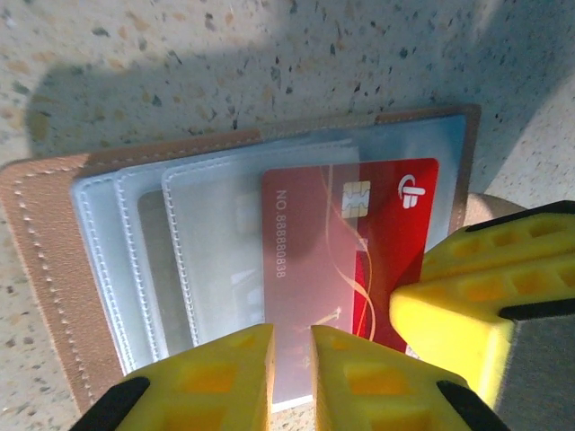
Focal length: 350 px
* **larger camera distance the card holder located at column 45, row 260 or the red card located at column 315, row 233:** The red card
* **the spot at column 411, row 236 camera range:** 10.9 cm
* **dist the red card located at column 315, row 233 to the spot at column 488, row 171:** 12.0 cm
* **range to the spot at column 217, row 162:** 8.5 cm
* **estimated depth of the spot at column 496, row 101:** 15.7 cm
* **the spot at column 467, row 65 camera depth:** 13.8 cm
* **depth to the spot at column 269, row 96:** 9.7 cm
